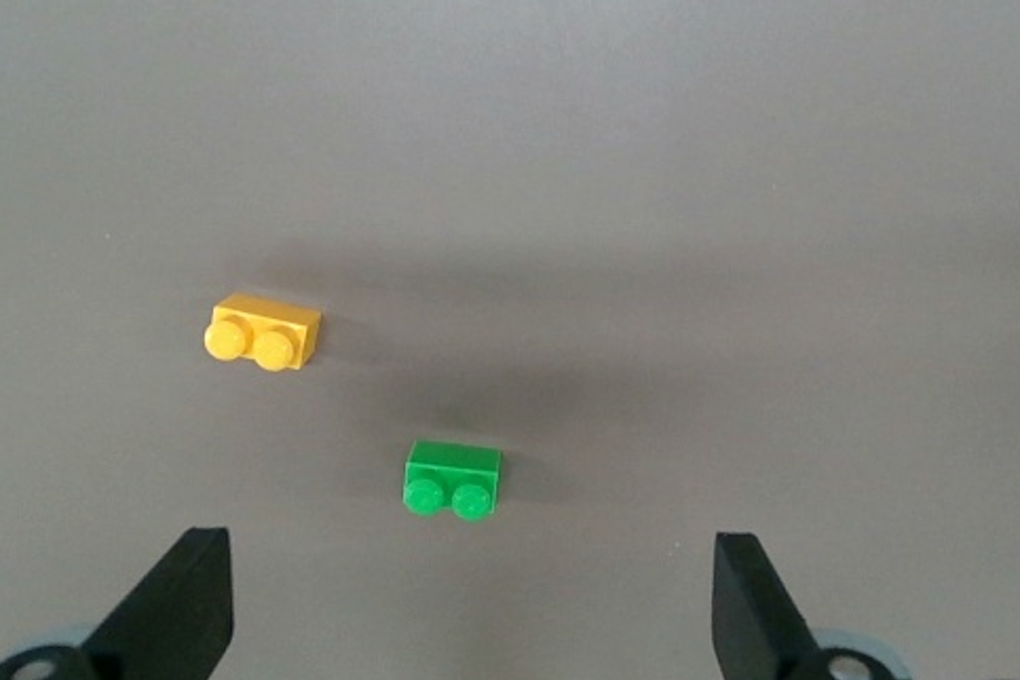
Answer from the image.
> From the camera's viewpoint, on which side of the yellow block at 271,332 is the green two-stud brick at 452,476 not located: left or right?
left
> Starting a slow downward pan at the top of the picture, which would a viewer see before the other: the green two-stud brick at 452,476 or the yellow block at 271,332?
the yellow block
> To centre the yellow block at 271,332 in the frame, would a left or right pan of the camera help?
left
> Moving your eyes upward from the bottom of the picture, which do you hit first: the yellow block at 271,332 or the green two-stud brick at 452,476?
the green two-stud brick
